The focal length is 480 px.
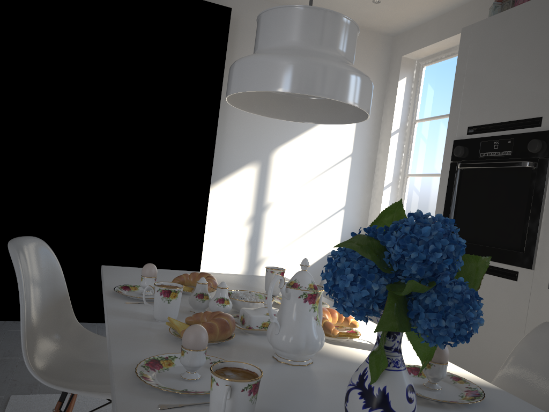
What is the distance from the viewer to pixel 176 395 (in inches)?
31.6

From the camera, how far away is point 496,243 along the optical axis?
89.6 inches

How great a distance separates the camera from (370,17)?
3.84m

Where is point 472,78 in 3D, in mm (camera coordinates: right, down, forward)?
(1057, -779, 2535)

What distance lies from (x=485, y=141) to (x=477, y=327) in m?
2.00

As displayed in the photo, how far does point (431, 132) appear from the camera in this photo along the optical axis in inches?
153

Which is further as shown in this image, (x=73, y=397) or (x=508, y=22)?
(x=508, y=22)

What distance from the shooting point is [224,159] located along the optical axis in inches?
148

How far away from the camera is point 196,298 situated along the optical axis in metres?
1.35

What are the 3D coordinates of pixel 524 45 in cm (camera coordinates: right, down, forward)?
(118, -85, 224)

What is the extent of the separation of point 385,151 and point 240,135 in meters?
1.28

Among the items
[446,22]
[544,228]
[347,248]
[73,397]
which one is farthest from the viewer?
[446,22]

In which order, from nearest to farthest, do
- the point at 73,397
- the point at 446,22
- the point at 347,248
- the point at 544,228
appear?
the point at 347,248 → the point at 73,397 → the point at 544,228 → the point at 446,22

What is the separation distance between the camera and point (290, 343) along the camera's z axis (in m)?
1.00

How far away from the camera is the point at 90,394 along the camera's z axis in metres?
1.27

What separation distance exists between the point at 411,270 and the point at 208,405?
0.40 m

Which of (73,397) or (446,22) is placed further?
(446,22)

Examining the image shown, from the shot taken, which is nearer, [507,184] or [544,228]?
[544,228]

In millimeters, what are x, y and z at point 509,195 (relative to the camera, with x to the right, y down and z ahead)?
(1104, -137, 2237)

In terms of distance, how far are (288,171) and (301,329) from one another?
3031 mm

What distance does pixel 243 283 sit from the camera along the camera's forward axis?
6.30 feet

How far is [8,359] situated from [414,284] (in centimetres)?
256

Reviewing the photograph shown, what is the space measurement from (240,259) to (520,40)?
2.47 metres
